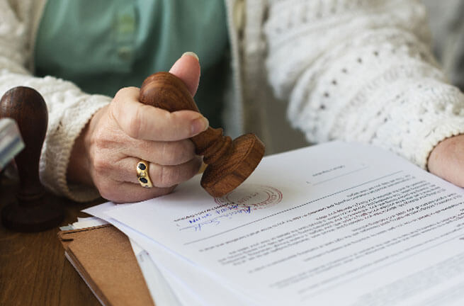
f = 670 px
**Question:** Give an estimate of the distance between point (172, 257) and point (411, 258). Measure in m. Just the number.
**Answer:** 0.143

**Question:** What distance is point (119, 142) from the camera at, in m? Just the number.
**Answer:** 0.460

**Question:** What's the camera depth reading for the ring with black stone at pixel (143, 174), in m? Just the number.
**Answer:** 0.455

